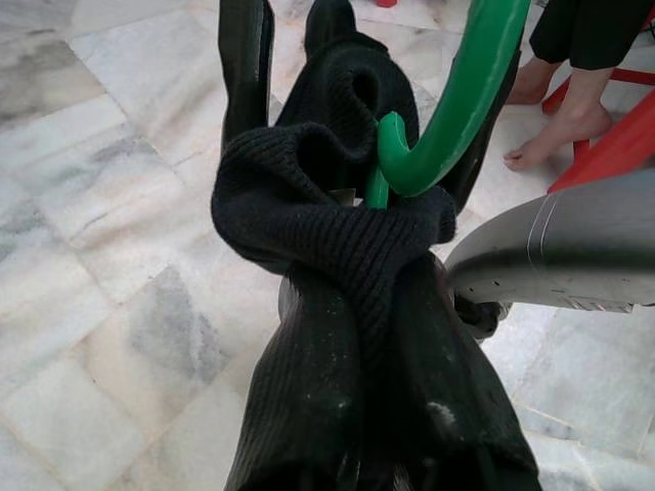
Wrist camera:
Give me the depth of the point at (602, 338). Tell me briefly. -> 0.85 metres from the camera.
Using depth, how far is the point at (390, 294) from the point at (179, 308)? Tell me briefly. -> The distance is about 0.85 metres.
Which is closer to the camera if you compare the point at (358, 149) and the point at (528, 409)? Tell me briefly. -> The point at (358, 149) sits closer.
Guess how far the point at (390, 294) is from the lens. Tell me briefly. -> About 0.07 metres.
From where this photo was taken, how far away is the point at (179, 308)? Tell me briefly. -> The depth is 0.84 metres.
